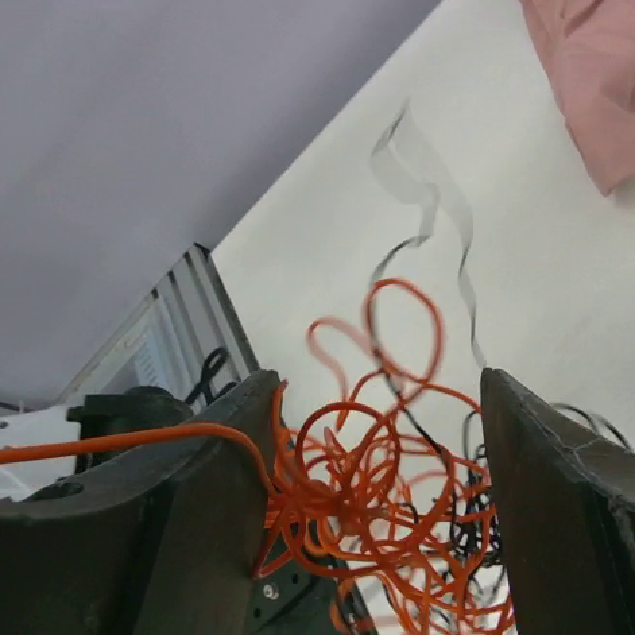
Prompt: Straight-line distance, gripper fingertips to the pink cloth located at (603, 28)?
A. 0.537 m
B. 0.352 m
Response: B. 0.352 m

